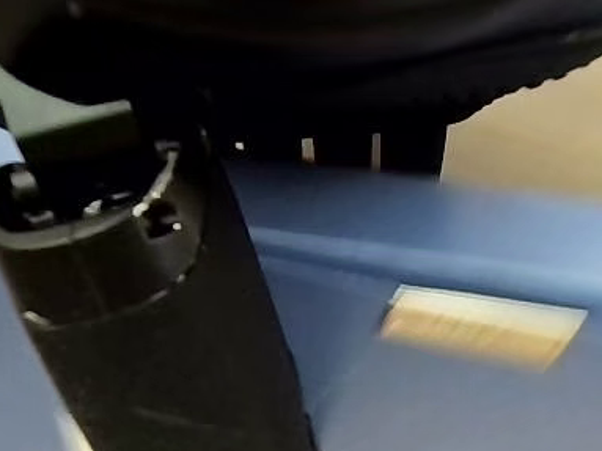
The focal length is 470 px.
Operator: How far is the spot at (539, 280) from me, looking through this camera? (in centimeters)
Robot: 7.7 centimeters
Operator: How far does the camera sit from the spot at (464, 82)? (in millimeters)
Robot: 64 millimeters
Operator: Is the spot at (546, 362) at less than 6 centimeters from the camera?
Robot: No
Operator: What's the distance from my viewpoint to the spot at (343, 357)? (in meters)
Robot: 0.085 meters
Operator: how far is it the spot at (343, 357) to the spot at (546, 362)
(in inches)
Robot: 1.3 inches
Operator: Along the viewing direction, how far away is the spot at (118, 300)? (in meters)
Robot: 0.053 meters
